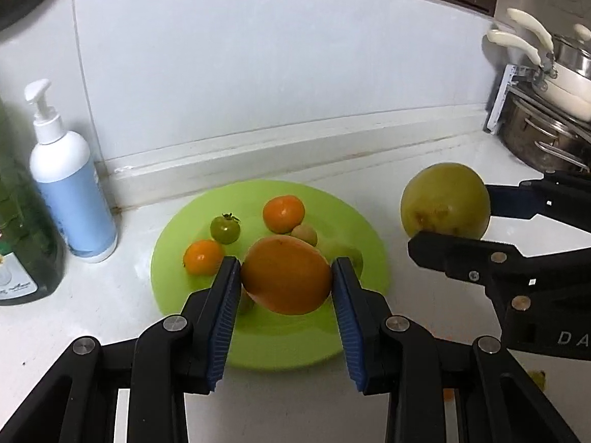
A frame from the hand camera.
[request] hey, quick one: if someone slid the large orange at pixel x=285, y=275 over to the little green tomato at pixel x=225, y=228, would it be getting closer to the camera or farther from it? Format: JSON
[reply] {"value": "farther"}
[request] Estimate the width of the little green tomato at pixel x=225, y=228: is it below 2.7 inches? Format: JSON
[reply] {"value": true}
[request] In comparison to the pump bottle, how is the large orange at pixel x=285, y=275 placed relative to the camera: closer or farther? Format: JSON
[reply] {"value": "closer"}
